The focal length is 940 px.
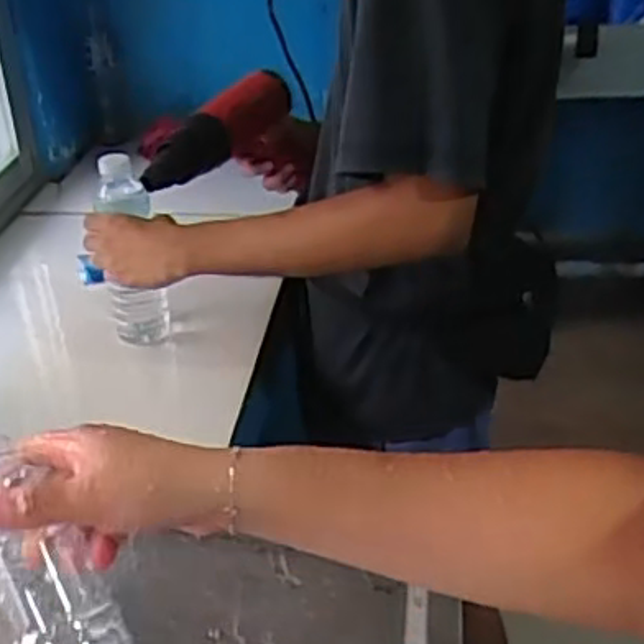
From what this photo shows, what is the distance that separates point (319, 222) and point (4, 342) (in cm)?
63.4

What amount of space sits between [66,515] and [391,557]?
0.163 m

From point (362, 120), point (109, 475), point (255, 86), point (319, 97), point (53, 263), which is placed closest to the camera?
point (109, 475)

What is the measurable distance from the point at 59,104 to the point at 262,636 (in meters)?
1.041

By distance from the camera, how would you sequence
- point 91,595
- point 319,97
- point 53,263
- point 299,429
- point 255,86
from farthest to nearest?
point 319,97, point 53,263, point 255,86, point 299,429, point 91,595

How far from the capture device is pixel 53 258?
4.270 feet

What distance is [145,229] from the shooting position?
0.882 meters

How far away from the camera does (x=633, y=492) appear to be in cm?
44.7

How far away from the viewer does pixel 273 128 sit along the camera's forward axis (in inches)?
44.34

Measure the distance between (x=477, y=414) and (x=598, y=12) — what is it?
1498mm

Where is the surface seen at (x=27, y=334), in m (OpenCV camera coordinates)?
(-0.412, 0.017, 1.279)

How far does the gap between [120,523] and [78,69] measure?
1177 mm

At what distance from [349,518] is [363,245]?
0.389 metres

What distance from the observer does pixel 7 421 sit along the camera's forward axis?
4.113 ft

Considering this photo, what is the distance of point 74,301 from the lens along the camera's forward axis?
3.674 feet

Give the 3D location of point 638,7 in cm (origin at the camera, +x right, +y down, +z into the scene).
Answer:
(71.4, -71.4, 221.5)

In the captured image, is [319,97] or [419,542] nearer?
[419,542]

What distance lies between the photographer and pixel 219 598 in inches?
25.93

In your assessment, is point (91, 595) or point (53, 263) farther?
point (53, 263)

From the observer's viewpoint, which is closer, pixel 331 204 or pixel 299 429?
pixel 331 204

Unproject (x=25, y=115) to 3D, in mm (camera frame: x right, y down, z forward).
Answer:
(-440, -306, 1367)

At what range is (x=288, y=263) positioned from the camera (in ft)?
2.735

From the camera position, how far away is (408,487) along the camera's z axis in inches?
18.30
